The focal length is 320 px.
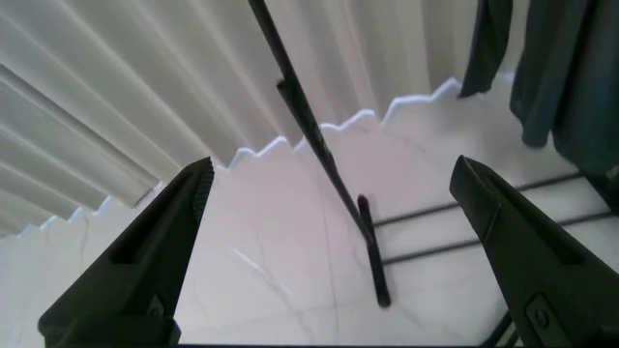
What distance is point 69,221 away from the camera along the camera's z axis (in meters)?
1.693

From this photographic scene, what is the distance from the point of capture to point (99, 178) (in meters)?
1.484

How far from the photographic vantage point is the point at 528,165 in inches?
41.27

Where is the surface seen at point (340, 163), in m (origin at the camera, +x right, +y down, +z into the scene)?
(0.138, -0.050, 1.321)

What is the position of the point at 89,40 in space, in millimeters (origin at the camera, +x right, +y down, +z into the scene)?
(-712, -443, 1013)

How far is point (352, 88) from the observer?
1.299m

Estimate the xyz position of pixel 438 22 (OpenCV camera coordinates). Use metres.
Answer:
(0.465, -0.546, 1.112)

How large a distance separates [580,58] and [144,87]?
1.251 m

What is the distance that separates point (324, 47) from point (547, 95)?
28.35 inches

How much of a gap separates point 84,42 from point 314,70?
0.782 metres

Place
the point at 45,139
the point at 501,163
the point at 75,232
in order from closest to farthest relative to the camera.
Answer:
the point at 501,163
the point at 45,139
the point at 75,232

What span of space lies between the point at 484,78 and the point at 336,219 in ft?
2.184

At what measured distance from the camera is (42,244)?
5.497ft

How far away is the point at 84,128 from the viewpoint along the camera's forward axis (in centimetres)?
130.3

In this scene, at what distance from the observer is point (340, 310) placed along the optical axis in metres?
1.002

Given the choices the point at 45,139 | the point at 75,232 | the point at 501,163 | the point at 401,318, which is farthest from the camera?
the point at 75,232

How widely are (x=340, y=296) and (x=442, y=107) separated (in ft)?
2.816

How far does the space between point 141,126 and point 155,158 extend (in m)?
0.213

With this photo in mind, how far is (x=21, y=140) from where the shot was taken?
1.268 metres

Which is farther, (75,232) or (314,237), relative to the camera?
(75,232)

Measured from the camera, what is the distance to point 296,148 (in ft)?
4.749

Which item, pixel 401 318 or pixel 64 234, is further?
pixel 64 234

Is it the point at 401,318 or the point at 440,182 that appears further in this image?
the point at 440,182
